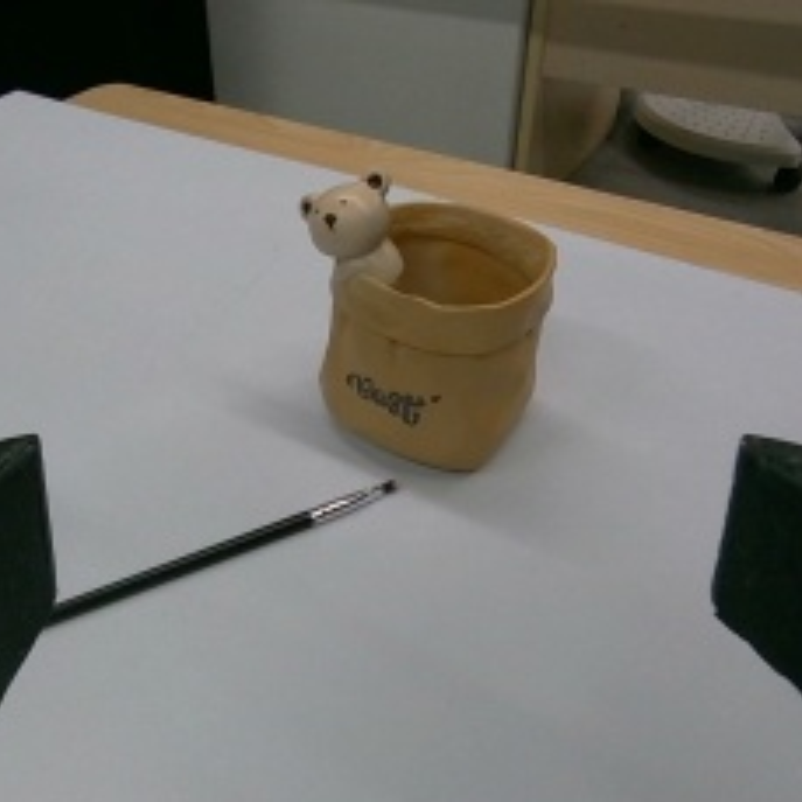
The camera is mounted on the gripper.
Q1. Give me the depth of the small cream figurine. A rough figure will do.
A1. approx. 25 centimeters

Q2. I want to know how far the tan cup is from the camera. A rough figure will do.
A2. approx. 25 centimeters

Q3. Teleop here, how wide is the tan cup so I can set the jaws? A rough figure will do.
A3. approx. 7 centimeters

